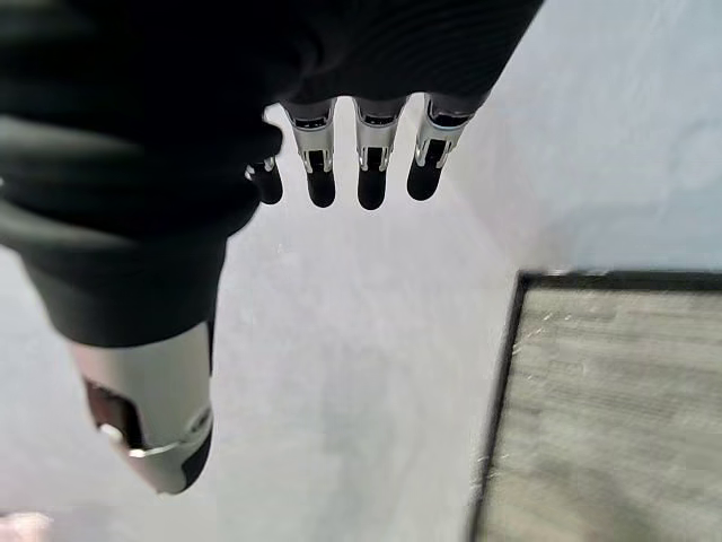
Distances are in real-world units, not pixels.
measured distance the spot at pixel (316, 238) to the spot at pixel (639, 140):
37.1cm
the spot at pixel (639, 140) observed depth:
38.9cm
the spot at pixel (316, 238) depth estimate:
41.4cm
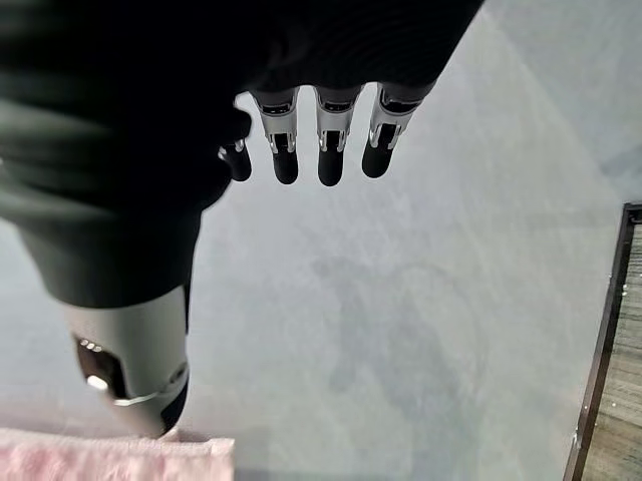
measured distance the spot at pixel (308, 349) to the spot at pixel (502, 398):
31.0cm
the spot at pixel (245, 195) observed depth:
27.3cm
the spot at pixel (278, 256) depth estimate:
28.8cm
